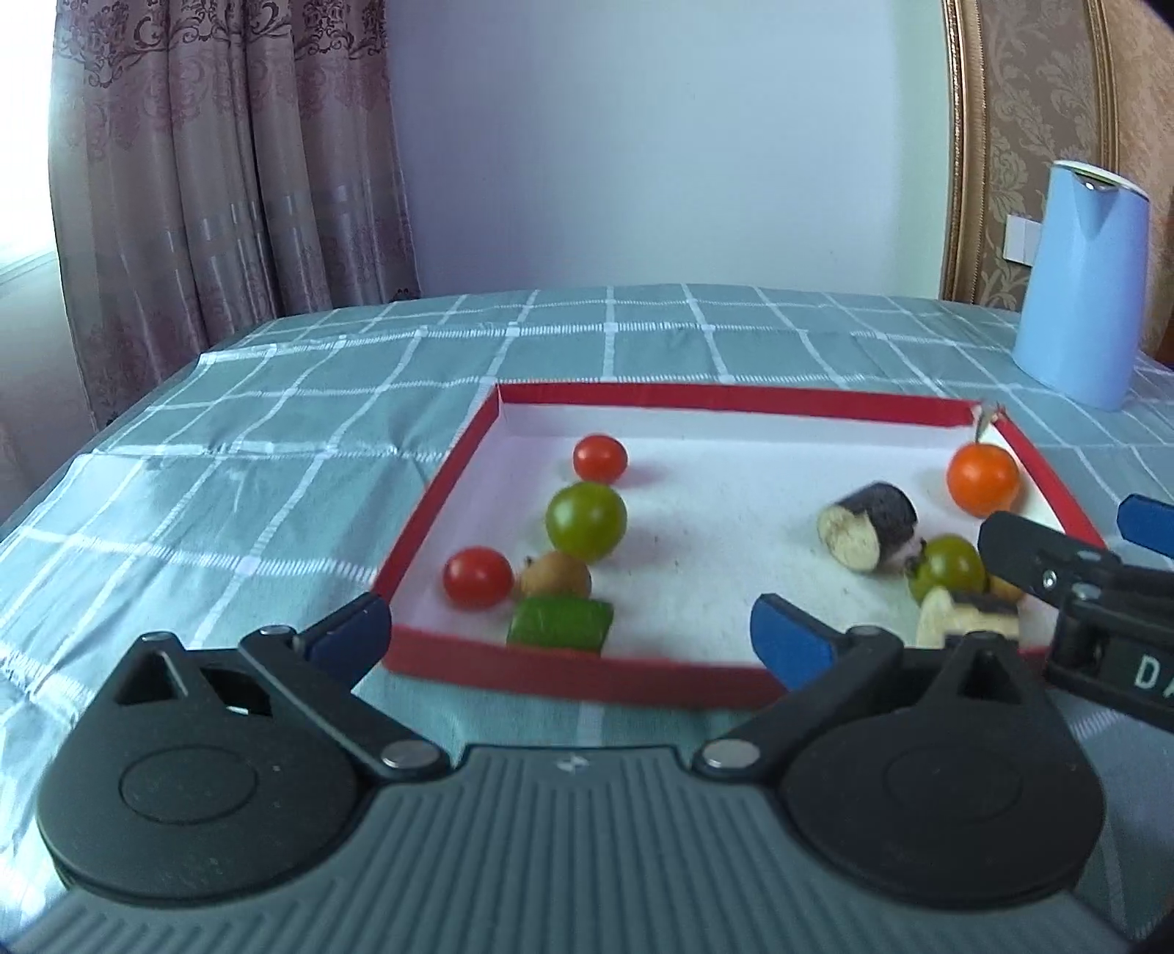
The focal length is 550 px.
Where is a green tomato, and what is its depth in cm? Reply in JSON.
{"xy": [585, 519], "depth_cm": 22.4}
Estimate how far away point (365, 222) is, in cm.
112.9
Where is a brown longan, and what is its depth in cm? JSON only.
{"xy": [556, 577], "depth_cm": 19.8}
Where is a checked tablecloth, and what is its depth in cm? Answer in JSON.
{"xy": [294, 440], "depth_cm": 35.4}
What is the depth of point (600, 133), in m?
1.001
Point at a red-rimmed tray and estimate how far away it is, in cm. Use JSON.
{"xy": [470, 672], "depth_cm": 17.7}
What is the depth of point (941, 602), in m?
0.161
